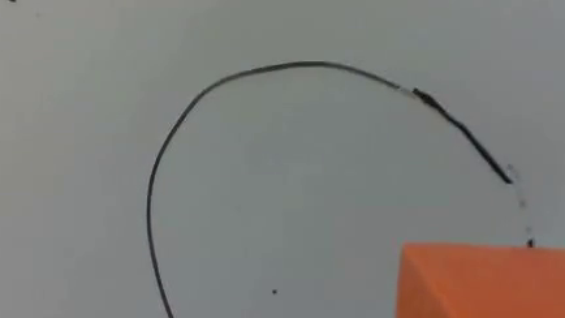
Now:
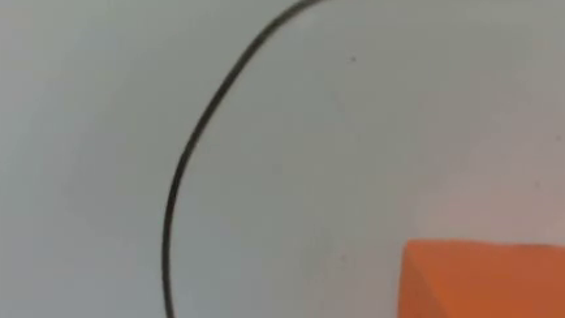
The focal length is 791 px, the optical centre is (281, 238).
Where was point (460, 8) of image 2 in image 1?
[292, 85]
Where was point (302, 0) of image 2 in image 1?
[218, 81]
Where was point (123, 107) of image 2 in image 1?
[129, 132]
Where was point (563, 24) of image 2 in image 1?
[341, 93]
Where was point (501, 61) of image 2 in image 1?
[313, 110]
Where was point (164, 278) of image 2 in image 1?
[147, 220]
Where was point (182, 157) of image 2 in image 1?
[158, 156]
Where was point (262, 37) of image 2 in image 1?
[198, 98]
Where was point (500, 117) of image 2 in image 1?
[314, 137]
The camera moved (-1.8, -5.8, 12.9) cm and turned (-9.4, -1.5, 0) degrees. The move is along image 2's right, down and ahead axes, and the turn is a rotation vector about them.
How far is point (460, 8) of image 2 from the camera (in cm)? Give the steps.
Match in image 1: (292, 85)
Lens distortion: small
With the camera's turn undone = (292, 85) rotated by (9.4, 1.5, 0) degrees = (314, -56)
Parallax in x = 314 - 460 = -146 px
Pixels from centre = 314 - 281 = 33 px
Depth = (focal length * move right - pixels from centre * move ahead) / parallax = (791 * (-1.8) - 33 * 12.9) / (-146) = (-1423.8 - 425.7) / (-146) = -1849.5 / (-146) = 12.7 cm
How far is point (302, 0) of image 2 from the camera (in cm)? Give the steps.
Match in image 1: (218, 81)
Lens distortion: small
With the camera's turn undone = (218, 81) rotated by (9.4, 1.5, 0) degrees = (236, -59)
Parallax in x = 236 - 302 = -66 px
Pixels from centre = 236 - 281 = -45 px
Depth = (focal length * move right - pixels from centre * move ahead) / parallax = (791 * (-1.8) - (-45) * 12.9) / (-66) = (-1423.8 - (-580.5)) / (-66) = -843.3 / (-66) = 12.8 cm
